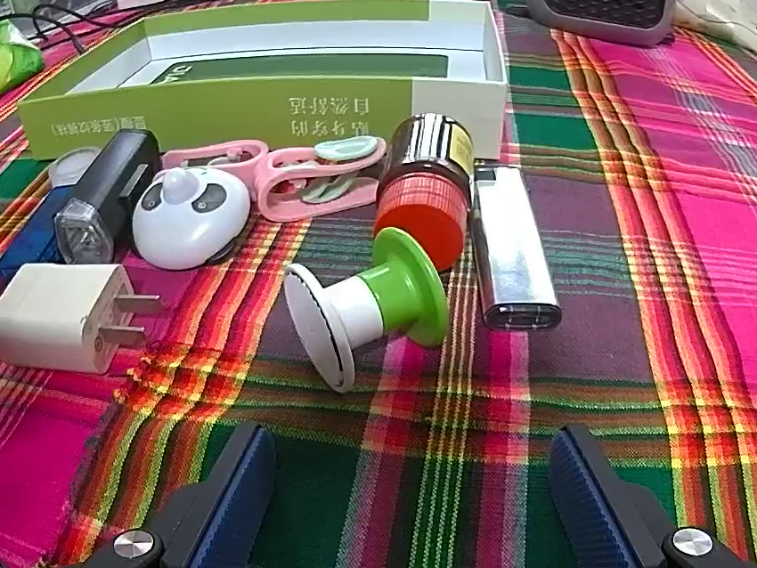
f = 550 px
Turn this picture through a half turn: is the white charger then on the right or left of it?
right
A person stands in front of the camera, facing it. Which of their hands, right or left, is nearer to the silver lighter?
left
If this image were rotated a full 360 degrees, on which side of the silver lighter would the panda gadget be, left or right?
left
If the red-capped brown bottle at (426, 190) and the panda gadget are sorted by x with reverse=True, which ends up last, the panda gadget or the red-capped brown bottle at (426, 190)?
the panda gadget
Suppose a toss meant for the white charger hit the red-capped brown bottle at (426, 190) instead. Did it go wide to the right or left of the target, as seen by the camera?
right
